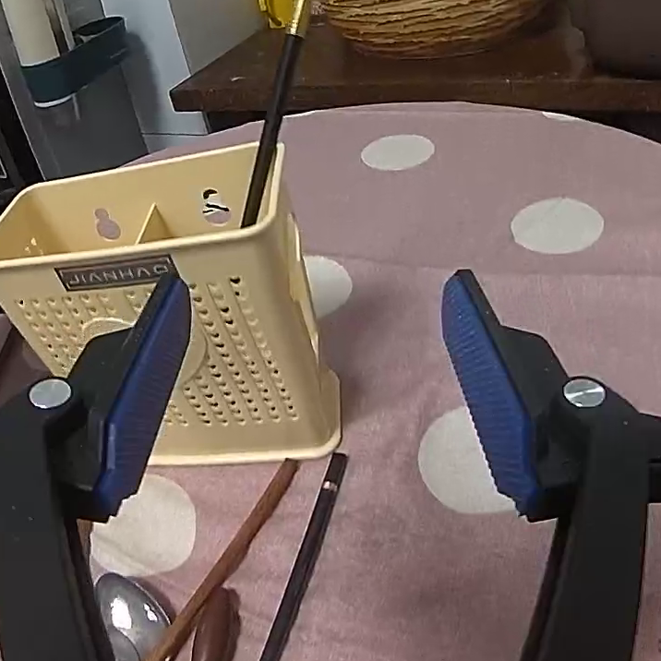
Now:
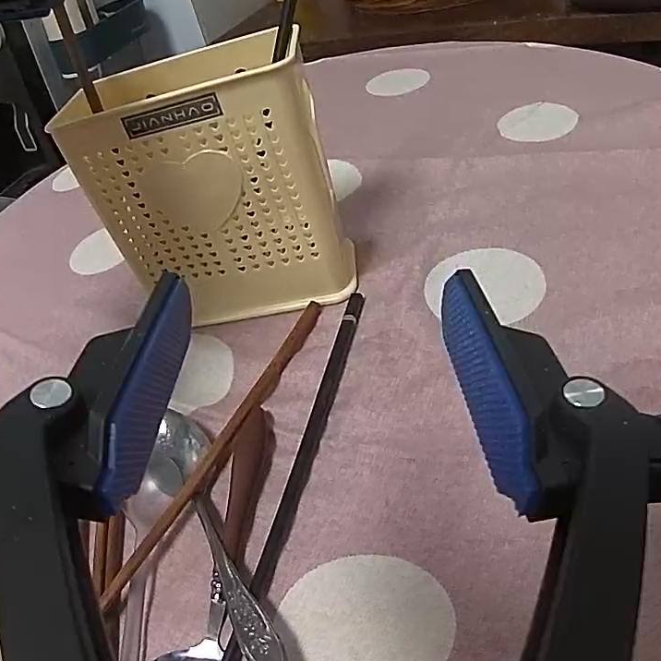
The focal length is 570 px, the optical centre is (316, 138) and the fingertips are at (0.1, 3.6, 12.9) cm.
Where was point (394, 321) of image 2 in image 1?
[381, 494]
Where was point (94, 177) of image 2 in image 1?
[31, 323]
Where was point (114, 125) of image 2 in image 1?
[48, 275]
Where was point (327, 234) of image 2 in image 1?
[307, 396]
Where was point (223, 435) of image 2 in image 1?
[185, 612]
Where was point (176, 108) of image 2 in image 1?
[123, 266]
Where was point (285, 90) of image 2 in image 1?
[260, 254]
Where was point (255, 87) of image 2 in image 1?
[222, 252]
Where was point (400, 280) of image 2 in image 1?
[390, 439]
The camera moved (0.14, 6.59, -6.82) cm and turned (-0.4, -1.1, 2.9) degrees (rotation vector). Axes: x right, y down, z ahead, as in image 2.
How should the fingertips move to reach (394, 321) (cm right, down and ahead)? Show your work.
Same point in image 1: (381, 494)
Lens distortion: too large to triangulate
Depth ≈ 30.6 cm
Right of the camera ≈ 4.4 cm
Down from the camera ≈ 10.3 cm
From the fingertips = (right, down, depth) - fingertips = (4.4, 10.3, 30.6) - (0.1, 3.6, 12.9) = (4.3, 6.7, 17.7) cm
Between the fingers? no
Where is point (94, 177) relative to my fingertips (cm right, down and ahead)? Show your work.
Same point in image 1: (31, 323)
Lens distortion: too large to triangulate
Depth ≈ 29.6 cm
Right of the camera ≈ -12.2 cm
Down from the camera ≈ 2.1 cm
From the fingertips = (right, down, depth) - fingertips = (-12.2, 2.1, 29.6) - (0.1, 3.6, 12.9) = (-12.3, -1.5, 16.7) cm
Between the fingers? no
